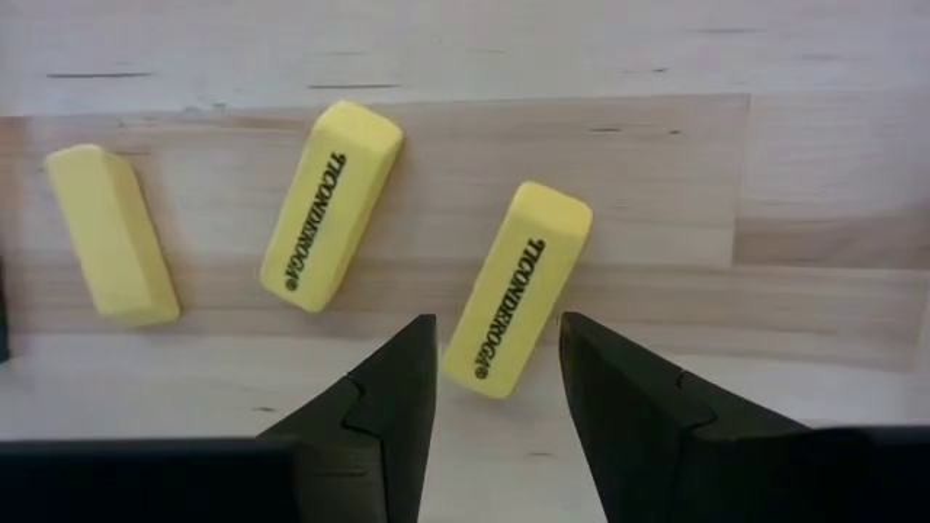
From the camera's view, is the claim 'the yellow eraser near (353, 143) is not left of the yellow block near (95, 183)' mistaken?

no

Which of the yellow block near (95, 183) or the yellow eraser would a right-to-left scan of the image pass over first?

the yellow eraser

